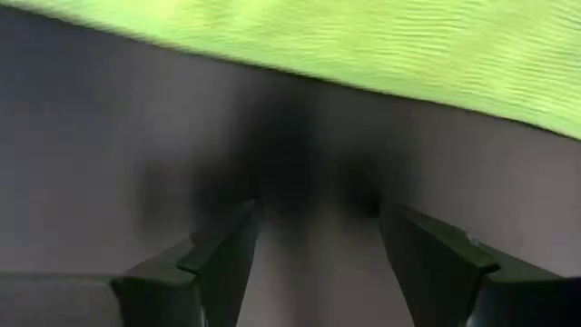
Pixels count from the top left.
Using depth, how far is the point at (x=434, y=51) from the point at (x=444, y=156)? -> 0.041 m
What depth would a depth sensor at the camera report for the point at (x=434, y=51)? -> 0.103 m
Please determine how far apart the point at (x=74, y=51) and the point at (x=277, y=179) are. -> 0.086 m
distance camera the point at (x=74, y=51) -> 0.103 m
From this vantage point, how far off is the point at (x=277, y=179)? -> 0.116 m
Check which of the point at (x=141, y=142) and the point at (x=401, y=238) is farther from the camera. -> the point at (x=141, y=142)
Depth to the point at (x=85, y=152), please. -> 0.110 m
